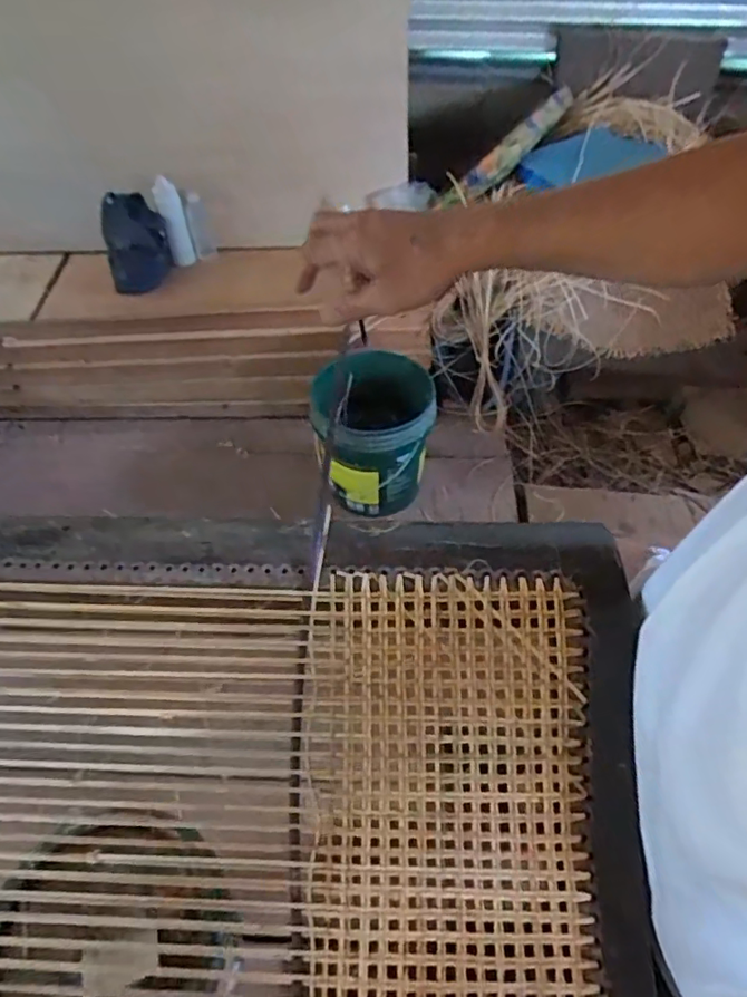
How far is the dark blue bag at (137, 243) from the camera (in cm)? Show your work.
Edge pixels: (123, 193), (148, 293)
Real span ≈ 28.3 cm
Span in pixels = sqrt((148 - 123)^2 + (293 - 193)^2) = 103 px
Focal length ≈ 640 px
Depth = focal length * real span / span in pixels = 640 * 28.3 / 103 = 175.8 cm
